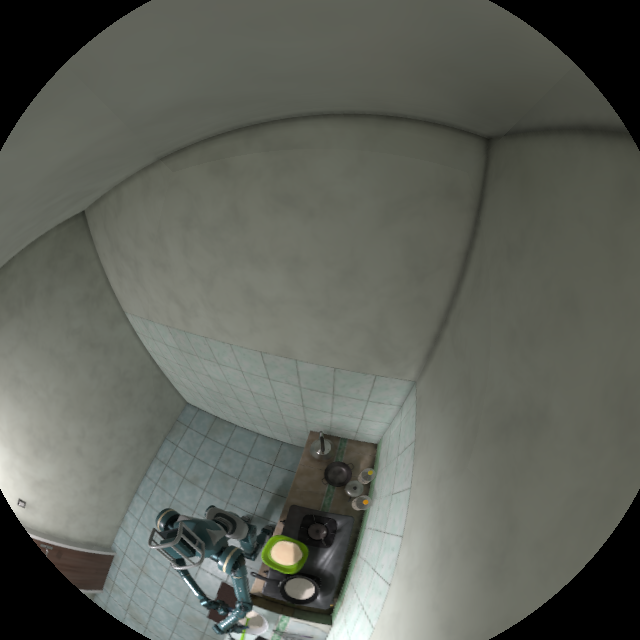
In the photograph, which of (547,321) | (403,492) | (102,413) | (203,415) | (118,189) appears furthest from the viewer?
(203,415)

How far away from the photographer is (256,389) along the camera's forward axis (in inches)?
56.04

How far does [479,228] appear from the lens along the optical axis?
0.45 metres

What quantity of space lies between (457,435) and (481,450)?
5.00 inches

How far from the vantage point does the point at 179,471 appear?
5.534ft

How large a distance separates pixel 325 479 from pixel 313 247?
59.21 inches

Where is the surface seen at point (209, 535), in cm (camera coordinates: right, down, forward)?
(-54.1, 105.6, 58.8)

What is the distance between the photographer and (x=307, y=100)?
29.0cm

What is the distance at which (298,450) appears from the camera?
204.6cm

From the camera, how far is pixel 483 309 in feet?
1.41

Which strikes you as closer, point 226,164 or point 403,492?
point 226,164

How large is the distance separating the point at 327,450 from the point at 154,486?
2183 millimetres

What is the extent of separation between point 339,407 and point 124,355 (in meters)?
2.01

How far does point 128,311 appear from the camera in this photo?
1.40 metres

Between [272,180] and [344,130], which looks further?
[272,180]

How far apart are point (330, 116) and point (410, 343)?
828 millimetres

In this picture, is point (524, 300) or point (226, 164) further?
point (226, 164)

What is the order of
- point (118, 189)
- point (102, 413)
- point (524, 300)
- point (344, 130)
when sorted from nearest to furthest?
point (524, 300) < point (344, 130) < point (118, 189) < point (102, 413)

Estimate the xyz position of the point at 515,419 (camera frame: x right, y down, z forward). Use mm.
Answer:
(325, 165, 231)

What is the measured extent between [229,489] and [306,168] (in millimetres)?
2611

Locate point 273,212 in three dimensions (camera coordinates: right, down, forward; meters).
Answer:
(-0.149, -0.344, 0.630)

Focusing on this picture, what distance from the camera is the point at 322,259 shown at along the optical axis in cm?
69.6

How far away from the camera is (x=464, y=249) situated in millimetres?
533
